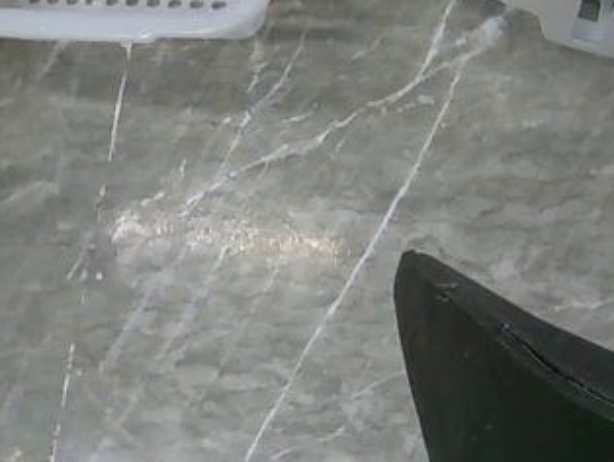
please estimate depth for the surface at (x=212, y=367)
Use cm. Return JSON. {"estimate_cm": 46.3}
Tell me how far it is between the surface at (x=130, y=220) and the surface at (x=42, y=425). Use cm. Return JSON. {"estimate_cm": 14.2}
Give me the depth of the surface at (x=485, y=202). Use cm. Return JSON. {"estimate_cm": 44.5}
